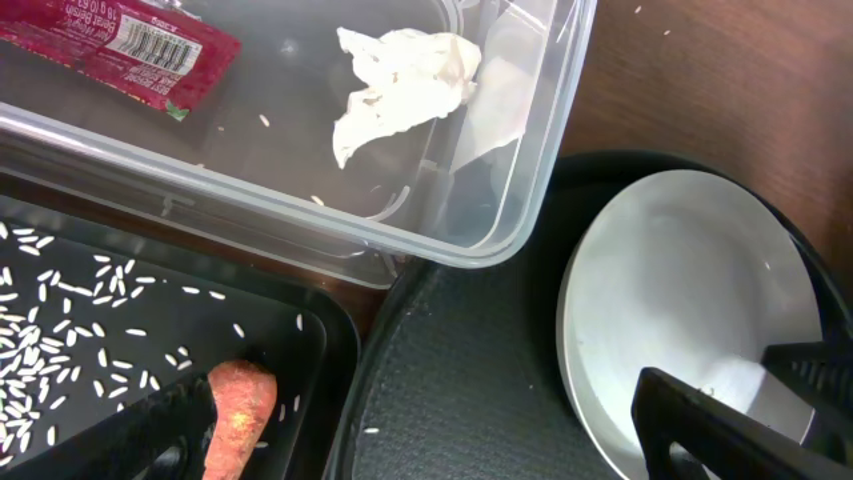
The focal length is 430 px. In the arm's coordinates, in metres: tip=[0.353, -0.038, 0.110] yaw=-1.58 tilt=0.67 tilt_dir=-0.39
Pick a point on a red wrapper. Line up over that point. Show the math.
Red wrapper: at (128, 42)
Where the gripper would land: (359, 351)
Gap right in the image ≈ -0.104 m
Gap up in the image ≈ 0.131 m
Image right, in the arm's axes = (cos(yaw), sin(yaw)) = (cos(-1.58), sin(-1.58)) = (-0.009, -1.000)
Image up, in the arm's axes = (-sin(yaw), cos(yaw)) = (1.000, -0.009)
Move = gap right · image right + gap up · image up = -0.104 · (-0.009, -1.000) + 0.131 · (1.000, -0.009) = (0.132, 0.103) m
Goal = tip + move = (0.353, -0.038) + (0.132, 0.103) = (0.485, 0.065) m
Length of the move = √(0.132² + 0.103²) = 0.167 m
Lined up before moving (within 0.02 m)? 0.167 ≥ 0.02, so no
